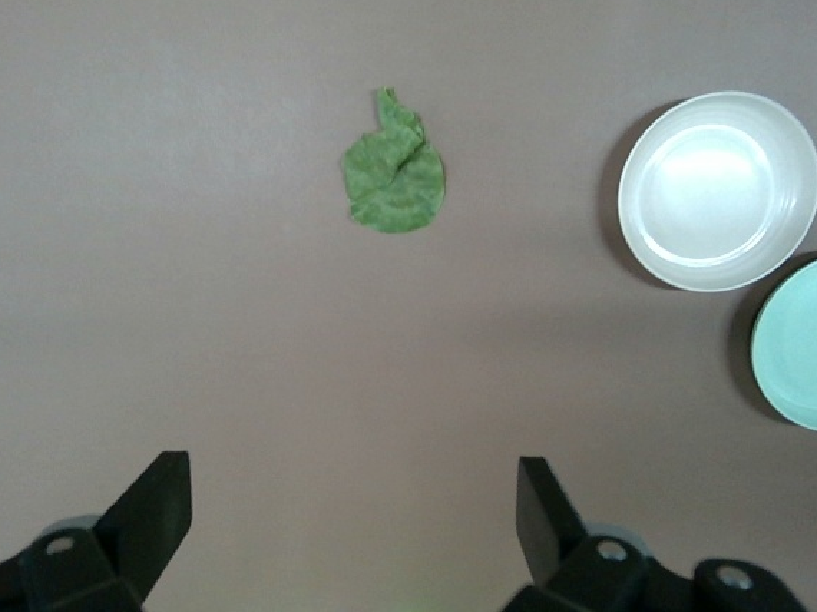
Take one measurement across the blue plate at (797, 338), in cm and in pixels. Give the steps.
Real span ≈ 16.6 cm
Edge pixels: (797, 271), (797, 423)
Span in the image = 423 - 271 = 152 px
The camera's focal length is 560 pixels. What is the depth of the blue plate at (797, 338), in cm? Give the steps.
Distance from the camera = focal length × real span / span in the image = 560 × 16.6 / 152 = 61.2 cm
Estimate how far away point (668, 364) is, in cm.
60.5
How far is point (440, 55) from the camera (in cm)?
55.5
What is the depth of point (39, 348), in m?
0.621
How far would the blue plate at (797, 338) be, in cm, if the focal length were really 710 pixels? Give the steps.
Distance from the camera = focal length × real span / span in the image = 710 × 16.6 / 152 = 77.5 cm
